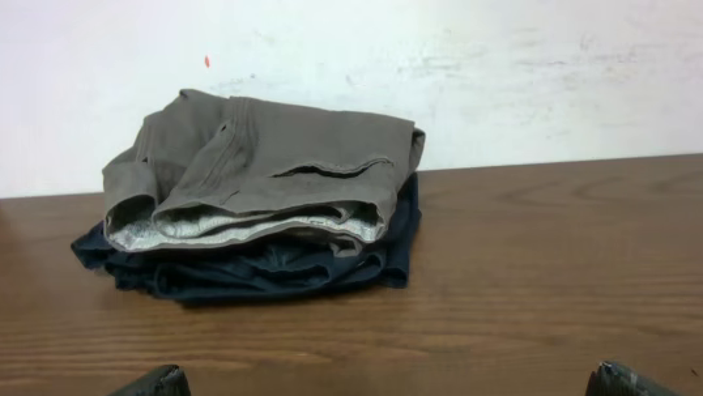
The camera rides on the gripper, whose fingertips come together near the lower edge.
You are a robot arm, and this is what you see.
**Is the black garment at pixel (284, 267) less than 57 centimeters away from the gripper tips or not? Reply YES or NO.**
YES

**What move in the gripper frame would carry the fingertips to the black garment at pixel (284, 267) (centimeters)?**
The TCP reaches the black garment at pixel (284, 267) after a tool-frame translation of 8.7 centimeters left, 10.5 centimeters down and 23.1 centimeters forward.

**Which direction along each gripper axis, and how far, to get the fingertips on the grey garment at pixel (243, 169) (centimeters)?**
Measured from the fingertips in gripper coordinates, the grey garment at pixel (243, 169) lies 14.5 centimeters left, 5.3 centimeters down and 33.5 centimeters forward.

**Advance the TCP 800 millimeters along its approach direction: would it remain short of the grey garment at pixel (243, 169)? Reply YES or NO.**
NO

